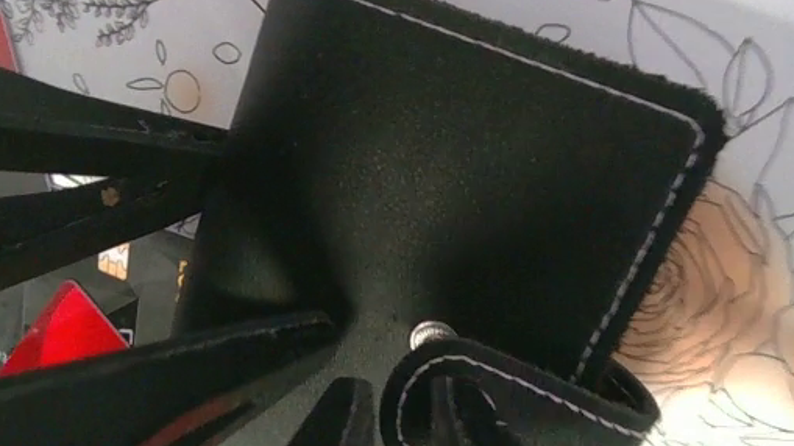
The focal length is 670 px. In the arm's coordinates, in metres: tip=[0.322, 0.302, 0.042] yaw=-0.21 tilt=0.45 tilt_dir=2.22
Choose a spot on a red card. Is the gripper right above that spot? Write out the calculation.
Red card: at (67, 331)
Spot straight below the gripper: (412, 410)
Offset right in the image ≈ -0.101 m
Offset up in the image ≈ -0.012 m, ignoring height (the point only appears above the landing spot because of the viewpoint)
Image right, in the arm's axes = (cos(yaw), sin(yaw)) = (cos(-0.21), sin(-0.21)) = (0.978, -0.208)
Image up, in the arm's axes = (-sin(yaw), cos(yaw)) = (0.208, 0.978)
Move = offset right × image right + offset up × image up = -0.101 × (0.978, -0.208) + (-0.012) × (0.208, 0.978) = (-0.101, 0.009) m
Goal = tip + move = (0.322, 0.302) + (-0.101, 0.009) = (0.221, 0.311) m
Length of the move = √((-0.101)² + 0.009²) = 0.101 m
Lined up (within 0.02 m)? 0.101 ≥ 0.02, so no
